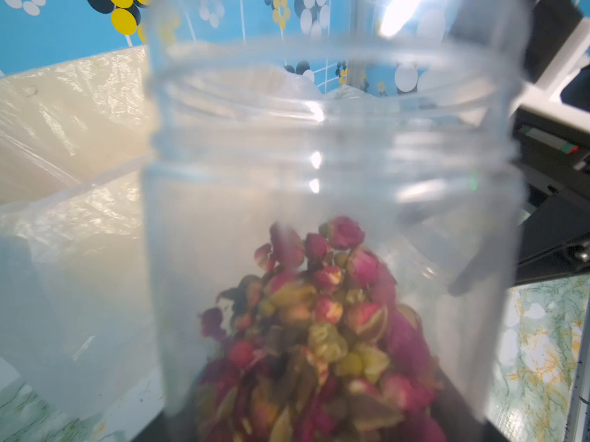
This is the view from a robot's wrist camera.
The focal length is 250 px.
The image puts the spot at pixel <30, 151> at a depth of 21.4 cm.
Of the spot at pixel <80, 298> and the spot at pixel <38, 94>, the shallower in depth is the spot at pixel <80, 298>.
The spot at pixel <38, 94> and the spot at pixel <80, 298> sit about 20.8 cm from each other.
